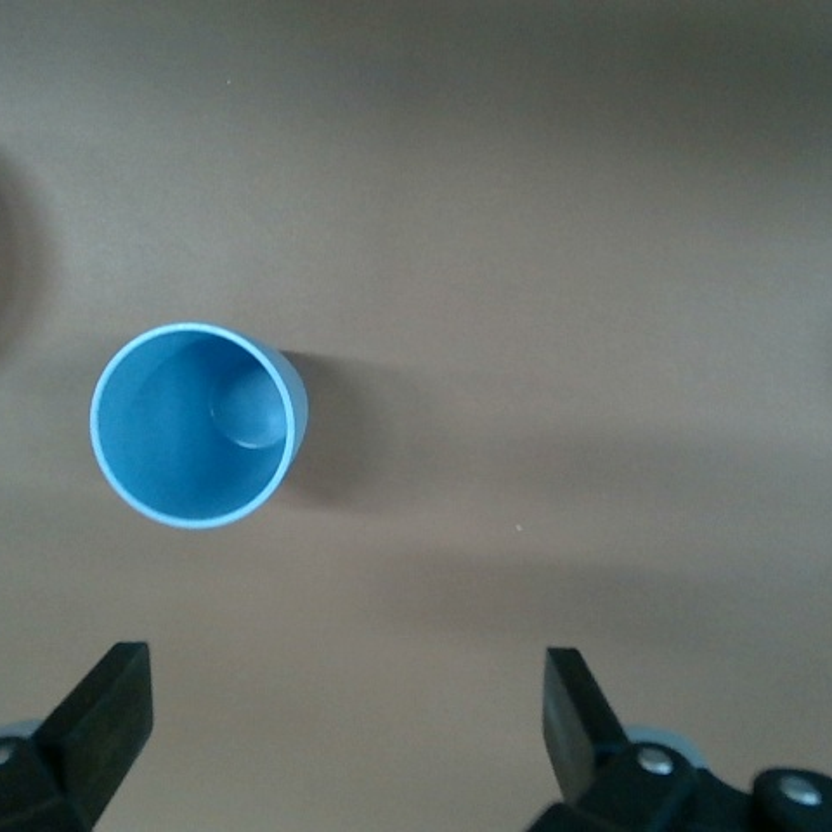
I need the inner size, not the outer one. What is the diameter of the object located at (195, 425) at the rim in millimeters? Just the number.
74
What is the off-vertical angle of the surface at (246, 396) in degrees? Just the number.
87
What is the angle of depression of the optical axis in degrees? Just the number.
83
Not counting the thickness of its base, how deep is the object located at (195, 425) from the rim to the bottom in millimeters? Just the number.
103
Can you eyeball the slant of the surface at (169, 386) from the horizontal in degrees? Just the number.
83
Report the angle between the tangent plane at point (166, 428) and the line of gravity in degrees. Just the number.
6
